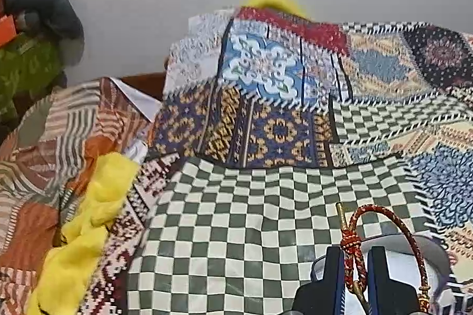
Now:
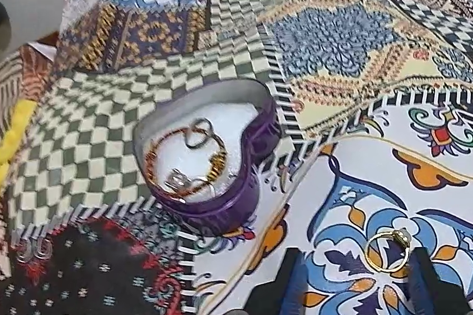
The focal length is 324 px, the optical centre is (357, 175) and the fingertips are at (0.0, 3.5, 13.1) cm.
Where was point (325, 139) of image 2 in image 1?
out of view
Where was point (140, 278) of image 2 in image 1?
out of view
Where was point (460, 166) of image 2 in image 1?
out of view
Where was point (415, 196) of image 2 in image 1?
out of view
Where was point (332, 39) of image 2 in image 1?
[470, 188]
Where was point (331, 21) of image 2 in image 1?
[464, 165]
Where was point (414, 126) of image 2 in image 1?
out of view
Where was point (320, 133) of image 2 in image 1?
out of view
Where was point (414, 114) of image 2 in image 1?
out of view
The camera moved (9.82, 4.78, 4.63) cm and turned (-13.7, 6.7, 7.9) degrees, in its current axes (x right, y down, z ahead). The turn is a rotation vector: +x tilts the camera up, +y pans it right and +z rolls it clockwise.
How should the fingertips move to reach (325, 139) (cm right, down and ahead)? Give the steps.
Same point in image 1: out of view, so can't triangulate
Estimated depth ≈ 20.5 cm
Right of the camera = (x - centre x) × depth / focal length = (325 - 357) × 20.5 / 324 = -2.0 cm
Down from the camera = (y - centre y) × depth / focal length = (139 - 175) × 20.5 / 324 = -2.3 cm
Offset = (right, down, depth) - fingertips = (-2.0, -2.3, 20.5) - (0.0, 3.5, 13.1) = (-2.0, -5.8, 7.4) cm
Would closing now pinch that exact spot? no
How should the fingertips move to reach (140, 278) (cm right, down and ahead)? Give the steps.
Same point in image 1: out of view, so can't triangulate
Estimated depth ≈ 14.8 cm
Right of the camera ≈ -12.4 cm
Down from the camera ≈ 5.9 cm
Offset = (right, down, depth) - fingertips = (-12.4, 5.9, 14.8) - (0.0, 3.5, 13.1) = (-12.4, 2.4, 1.7) cm
Would closing now pinch that exact spot? no
